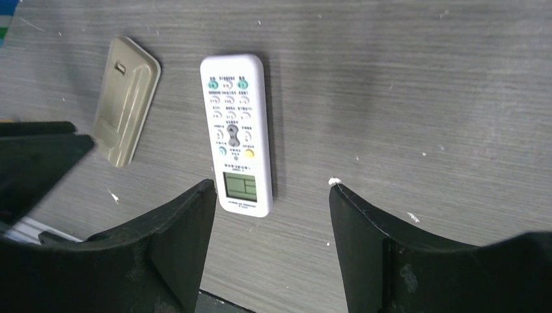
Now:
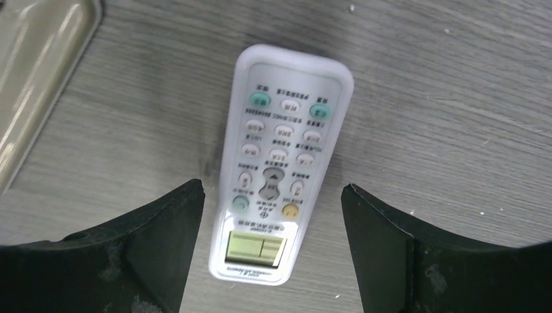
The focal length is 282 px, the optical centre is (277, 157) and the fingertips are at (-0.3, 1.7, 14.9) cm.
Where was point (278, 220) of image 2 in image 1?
[245, 162]
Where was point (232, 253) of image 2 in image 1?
[230, 190]
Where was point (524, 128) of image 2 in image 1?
[420, 69]
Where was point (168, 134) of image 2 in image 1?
[193, 119]
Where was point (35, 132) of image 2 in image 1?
[139, 126]
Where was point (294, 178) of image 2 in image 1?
[244, 130]
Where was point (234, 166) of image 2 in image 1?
[212, 127]
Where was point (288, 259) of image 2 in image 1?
[262, 194]
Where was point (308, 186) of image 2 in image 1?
[254, 134]
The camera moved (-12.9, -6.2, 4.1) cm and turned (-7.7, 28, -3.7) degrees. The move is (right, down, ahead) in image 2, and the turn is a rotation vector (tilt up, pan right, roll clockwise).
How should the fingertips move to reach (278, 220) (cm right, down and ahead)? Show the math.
Same point in image 1: (245, 162)
Lens distortion: small
Corrected for the turn = (245, 162) rotated by (7.7, -28, 3.7) degrees = (83, 112)
Parallax in x = 83 - 278 = -195 px
Pixels from centre = 83 - 277 = -194 px
Depth = (focal length · move right - pixels from centre · move ahead) / parallax = (282 · (-12.9) - (-194) · 4.1) / (-195) = (-3637.8 - (-795.4)) / (-195) = -2842.4 / (-195) = 14.6 cm
Right of the camera = (x - centre x) · depth / focal length = (278 - 277) · 14.6 / 282 = 0.1 cm
Down from the camera = (y - centre y) · depth / focal length = (220 - 157) · 14.6 / 282 = 3.3 cm
From the fingertips = (right, down, depth) - fingertips = (0.1, 3.3, 14.6) - (-0.3, 1.7, 14.9) = (0.4, 1.6, -0.3) cm
Between the fingers? yes
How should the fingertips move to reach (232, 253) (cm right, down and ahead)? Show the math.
Same point in image 1: (230, 190)
Lens distortion: small
Corrected for the turn = (230, 190) rotated by (7.7, -28, 3.7) degrees = (60, 145)
Parallax in x = 60 - 232 = -172 px
Pixels from centre = 60 - 277 = -217 px
Depth = (focal length · move right - pixels from centre · move ahead) / parallax = (282 · (-12.9) - (-217) · 4.1) / (-172) = (-3637.8 - (-889.7)) / (-172) = -2748.1 / (-172) = 16.0 cm
Right of the camera = (x - centre x) · depth / focal length = (232 - 277) · 16.0 / 282 = -2.6 cm
Down from the camera = (y - centre y) · depth / focal length = (253 - 157) · 16.0 / 282 = 5.4 cm
From the fingertips = (right, down, depth) - fingertips = (-2.6, 5.4, 16.0) - (-0.3, 1.7, 14.9) = (-2.3, 3.7, 1.1) cm
Between the fingers? no
